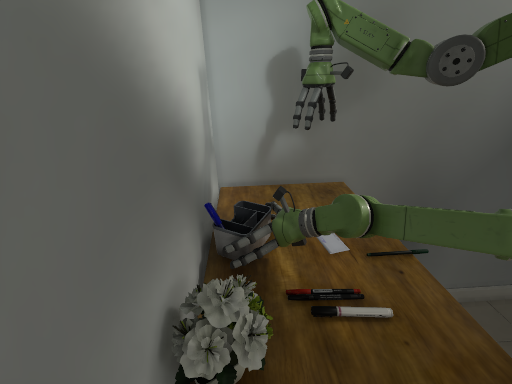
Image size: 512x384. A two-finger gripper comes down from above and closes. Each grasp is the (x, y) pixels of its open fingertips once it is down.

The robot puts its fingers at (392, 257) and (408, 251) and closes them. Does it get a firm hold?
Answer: No

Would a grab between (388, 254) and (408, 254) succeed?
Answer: No

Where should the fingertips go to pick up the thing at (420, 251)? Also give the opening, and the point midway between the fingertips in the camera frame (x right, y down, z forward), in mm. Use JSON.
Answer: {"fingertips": [[392, 248], [405, 261]], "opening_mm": 44, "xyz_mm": [329, 144, 555]}

